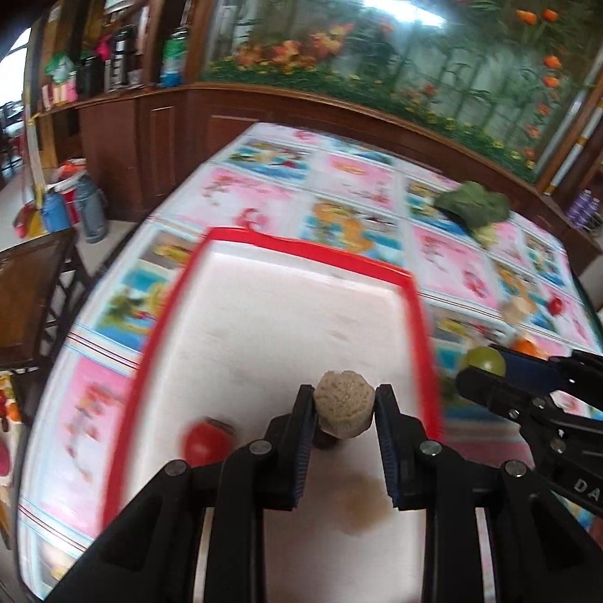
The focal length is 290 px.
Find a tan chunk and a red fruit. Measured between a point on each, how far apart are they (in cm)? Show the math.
Tan chunk: pixel (343, 410), depth ≈ 10.6 cm
Red fruit: pixel (204, 443), depth ≈ 13.0 cm
Difference in the image plane ≈ 8.1 cm
Depth difference = 13.0 - 10.6 = 2.4 cm
Straight-line distance = √(difference in the image plane² + depth difference²) = √(8.1² + 2.4²) = 8.4 cm
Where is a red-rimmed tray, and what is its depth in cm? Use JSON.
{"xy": [302, 244], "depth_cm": 24.3}
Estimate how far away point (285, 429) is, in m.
0.087
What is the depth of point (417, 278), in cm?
31.2
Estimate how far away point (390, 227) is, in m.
0.358
